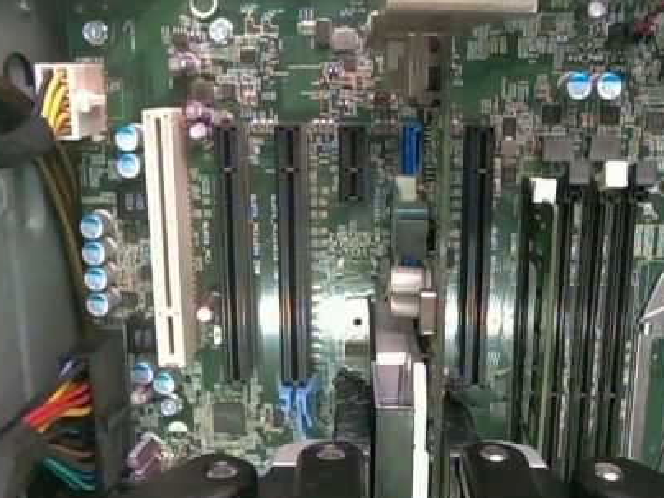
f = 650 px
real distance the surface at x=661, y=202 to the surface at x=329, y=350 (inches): 5
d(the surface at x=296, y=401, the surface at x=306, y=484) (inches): 5
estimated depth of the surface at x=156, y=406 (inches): 10
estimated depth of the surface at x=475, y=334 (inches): 9
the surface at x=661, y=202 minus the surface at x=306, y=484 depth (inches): 4
